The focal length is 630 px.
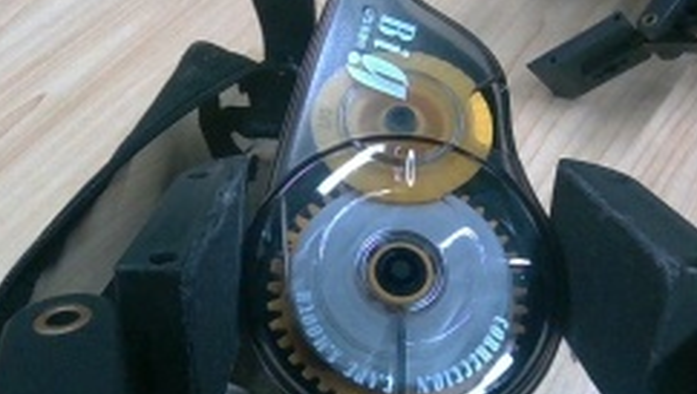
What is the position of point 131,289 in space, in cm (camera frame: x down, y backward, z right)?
(1.1, -7.2, -2.5)

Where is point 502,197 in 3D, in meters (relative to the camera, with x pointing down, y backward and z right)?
(0.000, -0.096, 0.023)

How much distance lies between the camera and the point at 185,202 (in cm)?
9.0

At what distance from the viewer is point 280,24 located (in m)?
0.189

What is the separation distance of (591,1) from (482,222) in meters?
0.239

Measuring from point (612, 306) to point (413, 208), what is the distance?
0.100 ft

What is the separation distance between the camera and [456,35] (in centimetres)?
10.7

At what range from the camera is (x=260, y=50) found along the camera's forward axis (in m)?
0.280

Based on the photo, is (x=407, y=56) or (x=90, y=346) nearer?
(x=90, y=346)

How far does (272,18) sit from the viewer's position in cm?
18.8

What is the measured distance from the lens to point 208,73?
0.181 metres

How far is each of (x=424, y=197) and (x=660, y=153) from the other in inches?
7.28

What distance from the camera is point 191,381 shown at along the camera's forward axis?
7.5cm

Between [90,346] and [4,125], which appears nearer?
[90,346]

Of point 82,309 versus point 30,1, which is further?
point 30,1

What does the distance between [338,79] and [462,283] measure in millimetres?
39

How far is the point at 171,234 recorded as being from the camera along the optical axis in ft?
0.263
